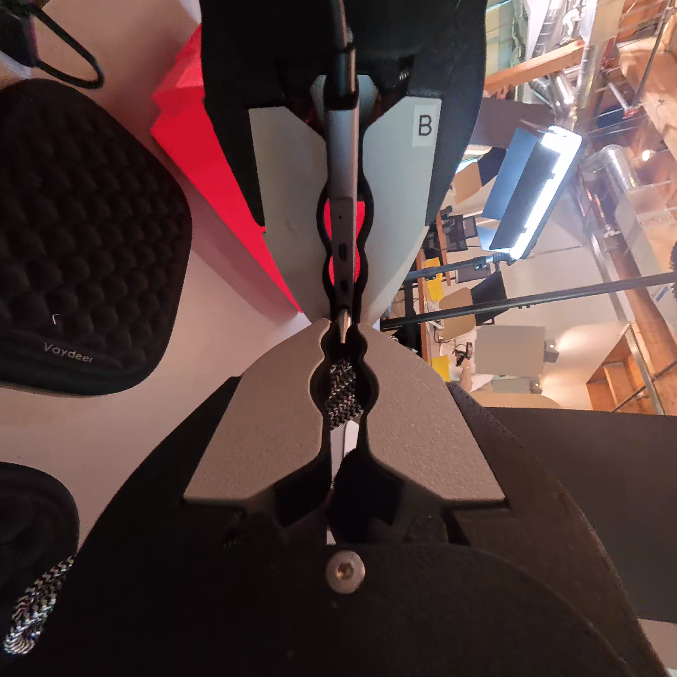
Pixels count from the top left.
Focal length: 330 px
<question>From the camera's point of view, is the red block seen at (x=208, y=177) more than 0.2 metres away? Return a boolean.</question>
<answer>true</answer>
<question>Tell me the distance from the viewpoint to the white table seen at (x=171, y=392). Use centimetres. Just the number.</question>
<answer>26.1</answer>
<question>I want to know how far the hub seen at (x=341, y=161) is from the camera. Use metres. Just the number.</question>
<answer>0.104</answer>
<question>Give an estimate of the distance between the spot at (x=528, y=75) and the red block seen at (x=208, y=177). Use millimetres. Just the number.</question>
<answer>5890</answer>
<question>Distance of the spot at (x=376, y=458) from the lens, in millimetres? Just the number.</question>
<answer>71</answer>
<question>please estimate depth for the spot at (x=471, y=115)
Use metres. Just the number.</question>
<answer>0.112</answer>
